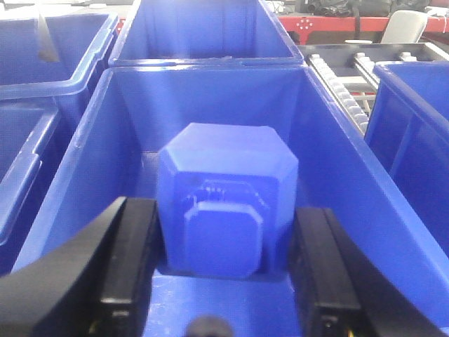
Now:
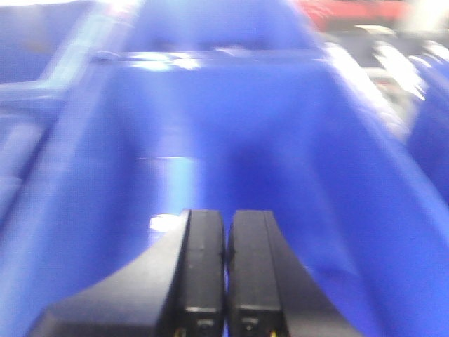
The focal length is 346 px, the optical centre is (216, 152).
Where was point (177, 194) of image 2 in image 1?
hidden
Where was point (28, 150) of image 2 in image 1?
[52, 135]
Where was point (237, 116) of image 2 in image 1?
[225, 112]
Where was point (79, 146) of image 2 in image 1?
[95, 131]
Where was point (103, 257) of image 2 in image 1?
hidden
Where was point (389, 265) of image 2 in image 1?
[346, 222]
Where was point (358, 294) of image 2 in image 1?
hidden
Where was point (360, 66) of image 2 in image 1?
[342, 74]
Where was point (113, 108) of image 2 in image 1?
[119, 105]
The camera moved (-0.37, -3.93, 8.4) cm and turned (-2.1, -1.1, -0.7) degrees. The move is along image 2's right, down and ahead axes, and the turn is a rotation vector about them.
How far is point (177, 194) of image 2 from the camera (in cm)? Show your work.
In image 1: hidden, so can't triangulate
Estimated depth ≈ 52.2 cm
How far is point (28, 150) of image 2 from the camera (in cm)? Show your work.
In image 1: (52, 135)
Lens distortion: small
With the camera's turn undone = (52, 135) rotated by (2.1, 1.1, 0.7) degrees = (60, 121)
Shift in x = 60 - 28 = 32 px
Pixels from centre = 60 - 216 = -156 px
Depth = (focal length × move right - pixels from centre × move ahead) / shift = (346 × (-0.37) - (-156) × 8.4) / 32 = (-128.02 - (-1310.4)) / 32 = 1182.38 / 32 = 36.9 cm
